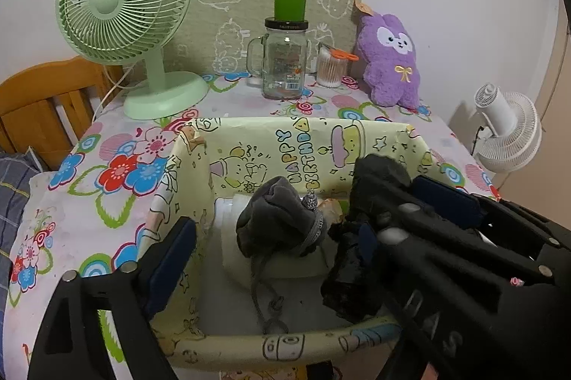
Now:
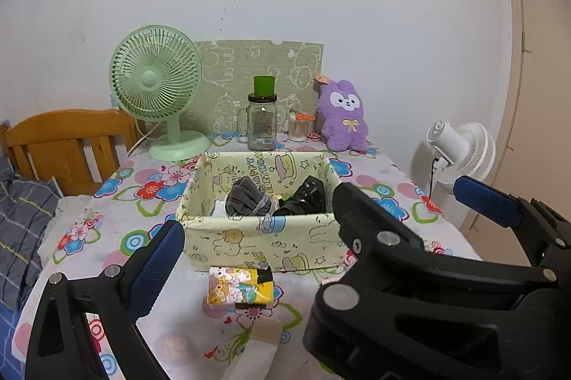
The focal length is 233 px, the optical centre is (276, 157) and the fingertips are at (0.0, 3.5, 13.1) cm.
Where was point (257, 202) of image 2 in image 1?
[306, 234]
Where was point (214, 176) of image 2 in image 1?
[212, 162]
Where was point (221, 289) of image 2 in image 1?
out of view
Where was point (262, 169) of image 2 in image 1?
[306, 150]
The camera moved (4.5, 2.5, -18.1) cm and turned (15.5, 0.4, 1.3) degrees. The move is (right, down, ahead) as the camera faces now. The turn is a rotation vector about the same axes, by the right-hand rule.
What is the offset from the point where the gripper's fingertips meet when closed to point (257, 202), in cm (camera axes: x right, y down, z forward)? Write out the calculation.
In image 1: (306, 234)
Lens distortion: small
Without the rotation = (306, 234) rotated by (-15.5, -0.4, -1.3) degrees = (311, 312)
Shift in y = 312 - 202 = 110 px
Pixels from centre = 312 - 157 = 155 px
Depth = (focal length · move down - pixels from centre · move ahead) / shift = (233 · 2.5 - 155 · (-18.1)) / 110 = (582.5 - (-2805.5)) / 110 = 3388 / 110 = 30.8 cm
Right of the camera ≈ -2.5 cm
Down from the camera ≈ 6.2 cm
From the fingertips = (right, down, depth) - fingertips = (-2.5, 6.2, 30.8) - (0.0, 3.5, 13.1) = (-2.5, 2.7, 17.7) cm
Is that point where the fingertips would close? no
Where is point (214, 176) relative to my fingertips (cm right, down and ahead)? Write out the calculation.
In image 1: (212, 162)
Lens distortion: small
Without the rotation = (212, 162) rotated by (-15.5, -0.4, -1.3) degrees = (208, 229)
Shift in y = 229 - 176 = 53 px
Pixels from centre = 229 - 157 = 72 px
Depth = (focal length · move down - pixels from centre · move ahead) / shift = (233 · 2.5 - 72 · (-18.1)) / 53 = (582.5 - (-1303.2)) / 53 = 1885.7 / 53 = 35.6 cm
Right of the camera ≈ -9.7 cm
Down from the camera ≈ 3.0 cm
From the fingertips = (right, down, depth) - fingertips = (-9.7, 3.0, 35.6) - (0.0, 3.5, 13.1) = (-9.7, -0.5, 22.5) cm
Is that point where the fingertips would close? no
